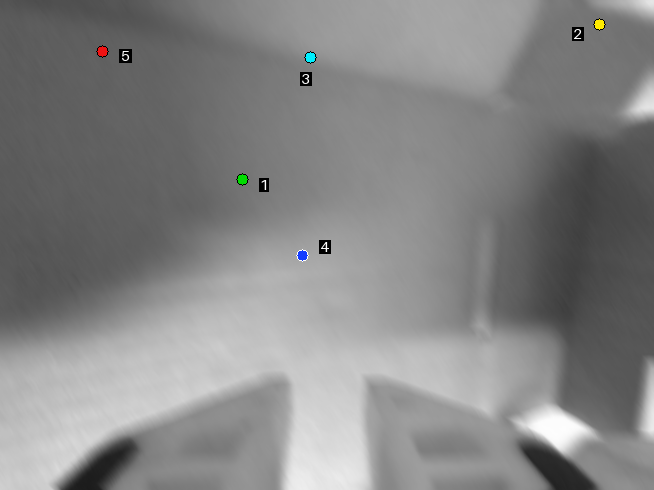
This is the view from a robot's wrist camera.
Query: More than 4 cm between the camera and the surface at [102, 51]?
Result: yes
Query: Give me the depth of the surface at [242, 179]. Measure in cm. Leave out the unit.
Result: 12.9
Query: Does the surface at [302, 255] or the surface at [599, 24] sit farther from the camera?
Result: surface at [599, 24]
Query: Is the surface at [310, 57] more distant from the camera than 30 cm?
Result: no
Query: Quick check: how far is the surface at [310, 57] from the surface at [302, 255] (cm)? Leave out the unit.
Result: 6.6
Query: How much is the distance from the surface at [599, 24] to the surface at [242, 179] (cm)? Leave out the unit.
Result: 22.7
